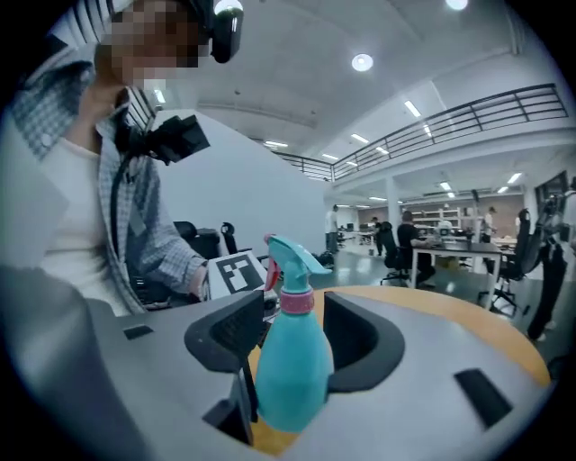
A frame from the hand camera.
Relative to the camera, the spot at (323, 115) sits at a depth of 3.67 metres.
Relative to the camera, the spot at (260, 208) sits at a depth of 2.62 metres.
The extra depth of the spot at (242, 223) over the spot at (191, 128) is 2.24 metres.
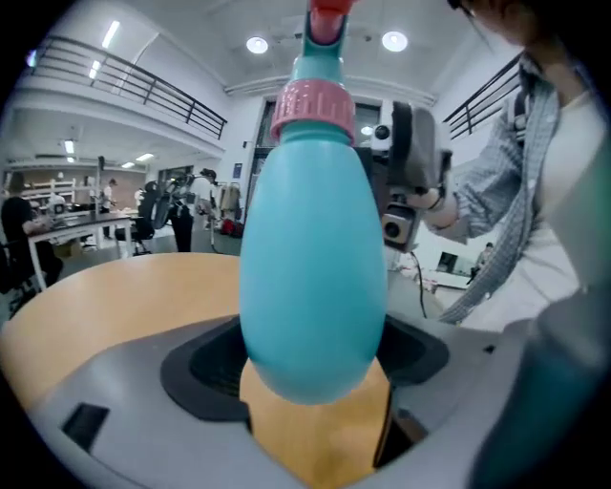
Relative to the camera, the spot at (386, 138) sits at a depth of 0.12 metres.
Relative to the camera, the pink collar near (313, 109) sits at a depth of 0.05 metres.
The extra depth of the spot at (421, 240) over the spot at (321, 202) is 3.27 metres.
